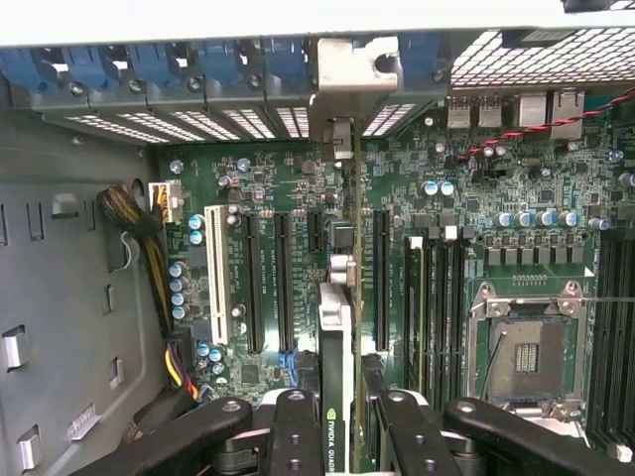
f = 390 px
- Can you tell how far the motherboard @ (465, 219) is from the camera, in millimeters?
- 245 mm
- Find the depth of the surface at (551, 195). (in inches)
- 9.5 in
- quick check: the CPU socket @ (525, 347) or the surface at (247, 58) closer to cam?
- the surface at (247, 58)
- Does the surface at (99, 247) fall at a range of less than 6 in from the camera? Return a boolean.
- false
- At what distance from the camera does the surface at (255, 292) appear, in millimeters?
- 246 mm
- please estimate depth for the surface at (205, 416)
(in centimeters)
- 9.3 cm
